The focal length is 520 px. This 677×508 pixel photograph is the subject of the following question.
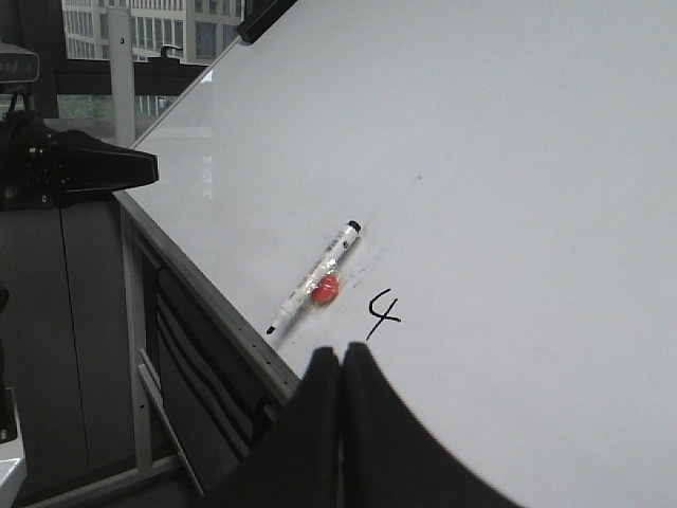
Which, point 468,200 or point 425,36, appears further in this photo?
point 425,36

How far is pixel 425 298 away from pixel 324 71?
17.16 inches

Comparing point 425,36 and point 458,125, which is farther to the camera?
point 425,36

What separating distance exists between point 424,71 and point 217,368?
41.5 centimetres

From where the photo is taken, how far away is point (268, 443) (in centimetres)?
7.5

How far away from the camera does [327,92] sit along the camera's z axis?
68.7 centimetres

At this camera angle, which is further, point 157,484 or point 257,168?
point 157,484

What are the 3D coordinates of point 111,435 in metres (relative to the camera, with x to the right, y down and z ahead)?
(-0.557, 0.464, 1.259)

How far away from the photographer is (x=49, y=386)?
1.133 metres

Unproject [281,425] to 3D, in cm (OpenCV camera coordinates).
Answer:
(-0.9, 2.8, 8.0)

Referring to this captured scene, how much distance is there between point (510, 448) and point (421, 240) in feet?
0.615

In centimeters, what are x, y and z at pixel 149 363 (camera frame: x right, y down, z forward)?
(-42.1, 26.3, 113.8)

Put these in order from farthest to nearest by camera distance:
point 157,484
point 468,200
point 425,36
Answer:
1. point 157,484
2. point 425,36
3. point 468,200

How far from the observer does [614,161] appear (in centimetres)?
38.6

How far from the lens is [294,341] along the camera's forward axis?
46.3cm

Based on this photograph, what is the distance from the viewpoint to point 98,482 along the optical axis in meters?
1.286

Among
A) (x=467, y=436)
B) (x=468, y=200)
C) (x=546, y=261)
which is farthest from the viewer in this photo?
(x=468, y=200)

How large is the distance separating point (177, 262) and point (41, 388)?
2.354 feet

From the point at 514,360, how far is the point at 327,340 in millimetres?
161

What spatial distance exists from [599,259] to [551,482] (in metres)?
0.146

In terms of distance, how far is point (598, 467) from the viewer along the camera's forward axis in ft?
0.930

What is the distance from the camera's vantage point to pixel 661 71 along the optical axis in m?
0.408

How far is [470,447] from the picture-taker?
1.073 feet
